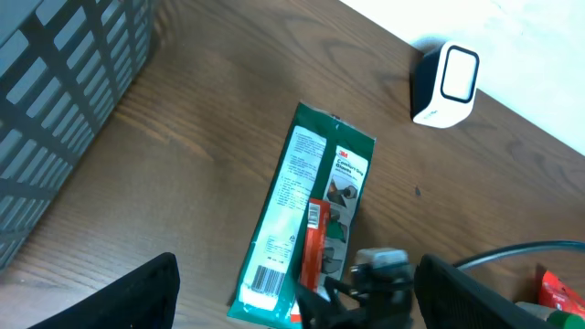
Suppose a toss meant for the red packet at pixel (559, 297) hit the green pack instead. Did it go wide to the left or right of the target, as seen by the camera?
Left.
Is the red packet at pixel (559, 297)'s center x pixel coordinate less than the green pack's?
No.
